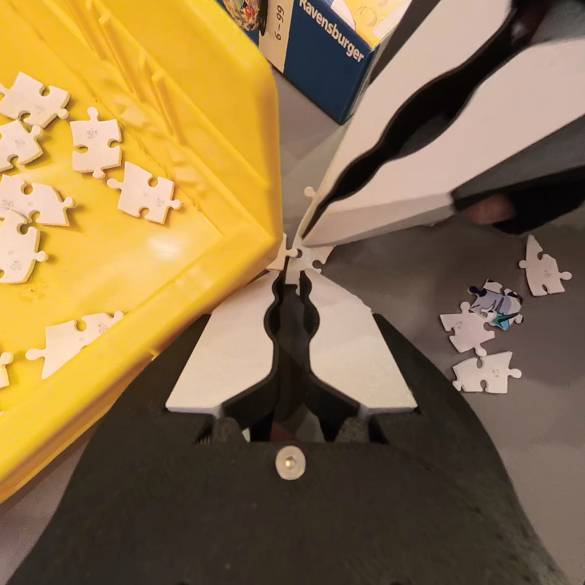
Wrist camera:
Give an estimate of the distance between the surface at (x=36, y=203) and the surface at (x=9, y=454). (in cm) Round it. Leave out the unit.
12

Give an estimate of the distance between the surface at (x=8, y=460) and the surface at (x=259, y=435). (in cm) Round it. Leave out the unit.
9

Give an estimate of the distance between the surface at (x=130, y=519) and the surface at (x=338, y=280). (in cm) Round it. Leave out the unit.
13

From where this photo was taken, how far away is the surface at (x=259, y=435) (cm)? Round it. Leave out the unit.
13

How far away from the viewer does the surface at (x=338, y=280) sit (cm)? Round it. Leave out the unit.
15

From where the camera is, is the surface at (x=381, y=63) the more distant one compared to the surface at (x=130, y=519)? Yes or no?
Yes.

For this image, determine the depth of the surface at (x=36, y=203). (in cm) Round it. Leave out the unit.
13

